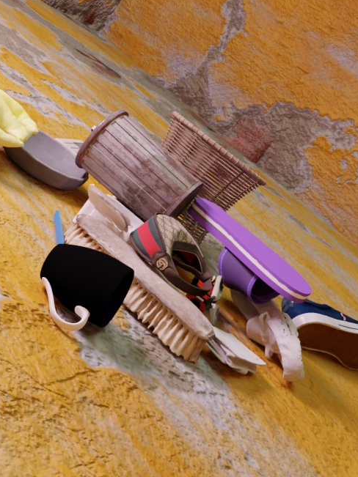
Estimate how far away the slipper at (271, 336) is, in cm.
115.3
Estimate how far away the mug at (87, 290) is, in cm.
83.4
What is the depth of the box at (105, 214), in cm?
108.8
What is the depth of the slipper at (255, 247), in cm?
115.1
